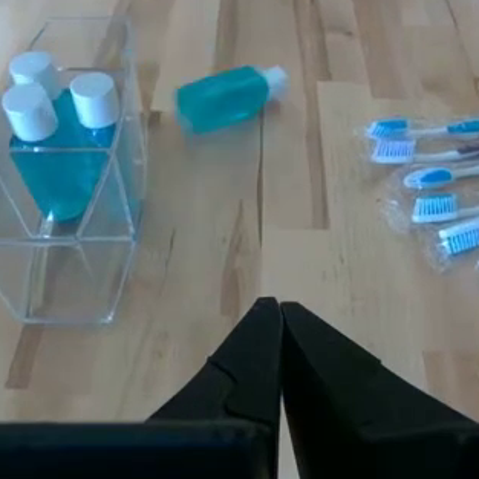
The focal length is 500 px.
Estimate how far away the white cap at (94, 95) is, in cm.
26.3
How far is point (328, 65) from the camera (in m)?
0.424
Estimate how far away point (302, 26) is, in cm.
46.1
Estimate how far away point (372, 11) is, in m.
0.479
